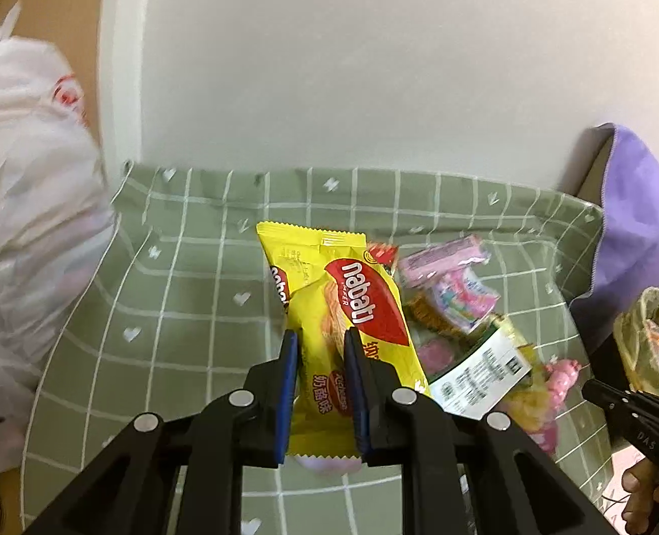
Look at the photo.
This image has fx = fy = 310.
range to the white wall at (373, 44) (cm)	23.9
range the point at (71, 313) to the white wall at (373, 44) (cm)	34.0
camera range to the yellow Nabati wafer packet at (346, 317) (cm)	13.9
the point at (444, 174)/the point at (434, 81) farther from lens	point at (444, 174)
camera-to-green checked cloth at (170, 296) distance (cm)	25.3
